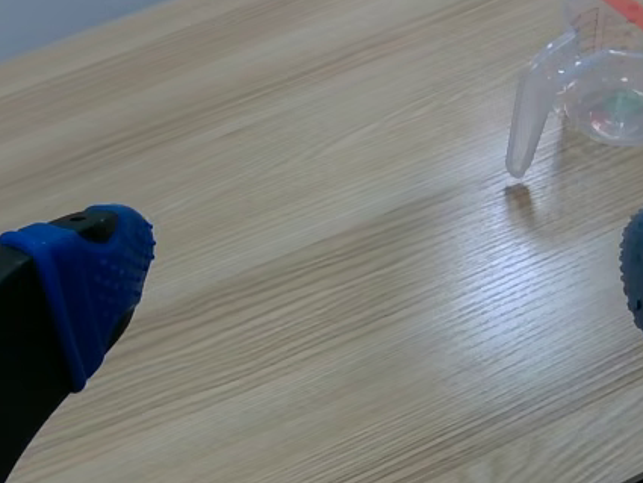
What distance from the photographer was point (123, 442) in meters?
0.337

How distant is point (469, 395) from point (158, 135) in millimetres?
328

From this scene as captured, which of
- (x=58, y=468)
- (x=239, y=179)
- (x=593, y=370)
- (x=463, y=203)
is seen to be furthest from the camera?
(x=239, y=179)

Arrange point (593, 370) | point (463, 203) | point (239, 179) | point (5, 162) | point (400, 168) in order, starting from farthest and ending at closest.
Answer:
1. point (5, 162)
2. point (239, 179)
3. point (400, 168)
4. point (463, 203)
5. point (593, 370)

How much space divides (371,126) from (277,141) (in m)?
0.073

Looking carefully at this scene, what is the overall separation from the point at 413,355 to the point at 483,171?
0.465 ft

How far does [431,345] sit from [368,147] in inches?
6.55

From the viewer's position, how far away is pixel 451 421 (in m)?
0.306

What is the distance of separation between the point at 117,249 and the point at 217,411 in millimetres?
256

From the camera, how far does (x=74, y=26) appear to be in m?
0.798

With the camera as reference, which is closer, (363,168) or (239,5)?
(363,168)

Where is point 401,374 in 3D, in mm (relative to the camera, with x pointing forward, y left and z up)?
(326, -44, -72)

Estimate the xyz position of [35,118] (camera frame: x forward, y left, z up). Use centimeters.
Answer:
(54.4, 26.2, 11.3)

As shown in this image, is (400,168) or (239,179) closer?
(400,168)

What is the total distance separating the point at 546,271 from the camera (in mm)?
344

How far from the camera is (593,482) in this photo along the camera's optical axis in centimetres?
27.5

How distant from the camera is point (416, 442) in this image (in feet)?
0.995

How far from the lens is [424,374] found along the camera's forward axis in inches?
12.74

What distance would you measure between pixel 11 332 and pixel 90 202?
0.407m

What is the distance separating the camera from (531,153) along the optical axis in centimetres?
36.9

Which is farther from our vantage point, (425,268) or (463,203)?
(463,203)

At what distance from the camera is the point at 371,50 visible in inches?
19.92

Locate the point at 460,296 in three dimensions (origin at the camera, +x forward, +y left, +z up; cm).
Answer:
(34.7, -8.1, -3.2)
